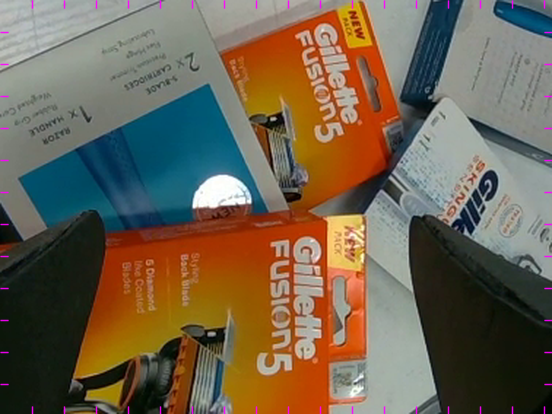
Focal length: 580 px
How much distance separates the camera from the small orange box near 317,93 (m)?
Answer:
Close to 0.318 metres.
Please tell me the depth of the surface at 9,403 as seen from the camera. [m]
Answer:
Maybe 0.100 metres.
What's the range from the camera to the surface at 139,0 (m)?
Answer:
Roughly 0.294 metres from the viewpoint.
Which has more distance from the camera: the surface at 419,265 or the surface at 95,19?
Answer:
The surface at 95,19 is further away.
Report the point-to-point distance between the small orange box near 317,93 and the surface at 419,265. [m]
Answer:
Somewhere around 0.192 metres.
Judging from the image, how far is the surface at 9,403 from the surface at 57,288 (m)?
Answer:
They're about 0.026 metres apart.
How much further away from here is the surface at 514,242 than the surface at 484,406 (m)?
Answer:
Looks like 0.298 metres.
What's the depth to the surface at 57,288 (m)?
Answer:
It's 0.120 metres away.
